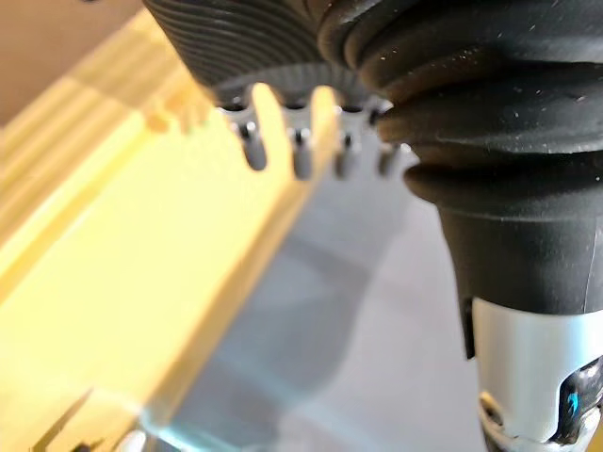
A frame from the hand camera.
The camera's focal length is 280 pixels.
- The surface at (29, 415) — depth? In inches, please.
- Approximately 7.1 inches
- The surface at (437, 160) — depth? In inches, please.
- Approximately 2.6 inches
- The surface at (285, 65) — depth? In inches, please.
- Approximately 3.3 inches
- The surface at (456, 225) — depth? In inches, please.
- Approximately 2.7 inches
